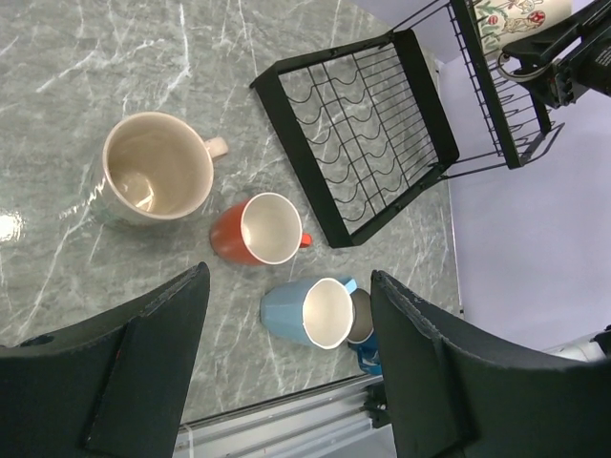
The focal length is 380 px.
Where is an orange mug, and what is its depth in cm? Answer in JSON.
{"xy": [260, 231], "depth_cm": 49.4}
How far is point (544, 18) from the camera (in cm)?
49.5
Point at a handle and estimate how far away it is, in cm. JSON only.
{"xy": [306, 239], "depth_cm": 47.3}
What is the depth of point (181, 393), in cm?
11.9
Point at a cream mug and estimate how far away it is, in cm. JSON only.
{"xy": [154, 172], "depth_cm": 41.9}
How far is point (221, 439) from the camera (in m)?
0.457
